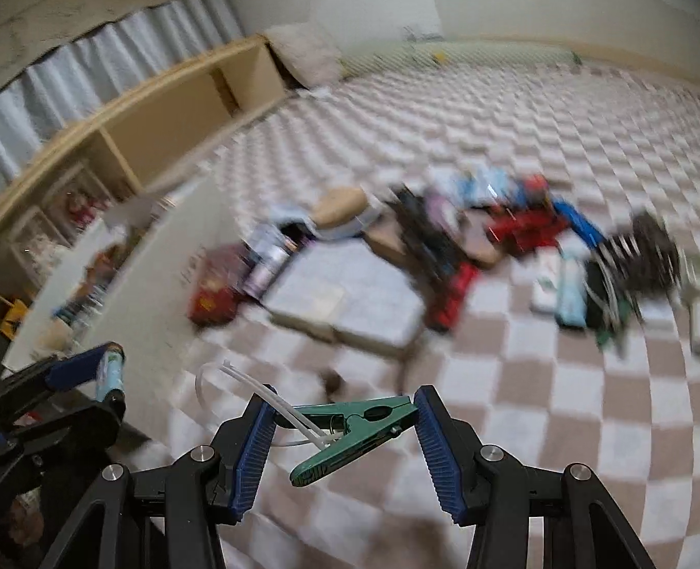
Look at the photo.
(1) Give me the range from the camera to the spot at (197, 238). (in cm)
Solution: It's roughly 32.9 centimetres from the lens.
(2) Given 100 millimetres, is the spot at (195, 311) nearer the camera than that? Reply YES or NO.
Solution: NO.
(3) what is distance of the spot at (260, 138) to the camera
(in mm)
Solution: Roughly 782 millimetres.
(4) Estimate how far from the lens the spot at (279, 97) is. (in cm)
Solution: The spot at (279, 97) sits about 106.1 centimetres away.
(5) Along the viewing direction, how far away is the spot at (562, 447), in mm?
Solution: Roughly 135 millimetres.
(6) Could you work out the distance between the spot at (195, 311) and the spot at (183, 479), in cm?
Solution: Approximately 27.4 centimetres.
